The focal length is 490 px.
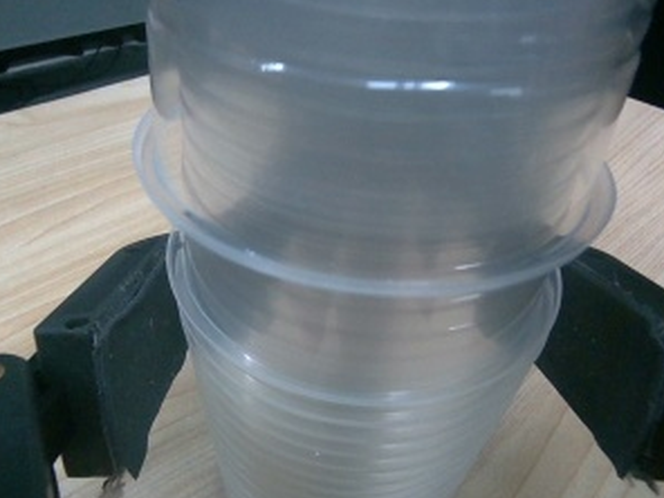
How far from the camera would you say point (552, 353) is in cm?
9.7

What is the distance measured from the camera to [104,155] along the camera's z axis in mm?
281

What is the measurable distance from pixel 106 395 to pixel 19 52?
7.067 feet

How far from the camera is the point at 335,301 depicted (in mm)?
71

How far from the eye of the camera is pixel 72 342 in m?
0.063

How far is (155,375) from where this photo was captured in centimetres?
8.3

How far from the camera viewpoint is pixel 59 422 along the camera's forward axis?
0.065 metres

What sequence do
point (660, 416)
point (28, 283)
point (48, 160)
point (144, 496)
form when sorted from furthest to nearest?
point (48, 160), point (28, 283), point (144, 496), point (660, 416)

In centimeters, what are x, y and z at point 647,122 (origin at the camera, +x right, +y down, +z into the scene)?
(22.1, -8.9, 34.9)

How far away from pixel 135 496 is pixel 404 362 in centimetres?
11.4

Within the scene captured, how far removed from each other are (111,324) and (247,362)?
0.021 metres

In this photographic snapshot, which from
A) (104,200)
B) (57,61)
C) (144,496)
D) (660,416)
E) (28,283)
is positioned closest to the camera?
(660,416)

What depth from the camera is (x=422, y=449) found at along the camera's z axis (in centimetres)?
8.5

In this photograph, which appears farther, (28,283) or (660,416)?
(28,283)

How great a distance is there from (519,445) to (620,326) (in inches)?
3.92

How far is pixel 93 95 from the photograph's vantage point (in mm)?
338

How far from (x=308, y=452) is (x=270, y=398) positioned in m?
0.013

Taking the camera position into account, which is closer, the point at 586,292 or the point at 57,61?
the point at 586,292

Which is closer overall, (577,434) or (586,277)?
(586,277)

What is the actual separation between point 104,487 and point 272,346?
10.6 cm

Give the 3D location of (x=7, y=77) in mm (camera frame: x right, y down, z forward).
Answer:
(-1181, -625, 1717)

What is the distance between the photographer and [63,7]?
1.332m

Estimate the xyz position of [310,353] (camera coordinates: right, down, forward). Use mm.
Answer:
(-3, 16, 74)
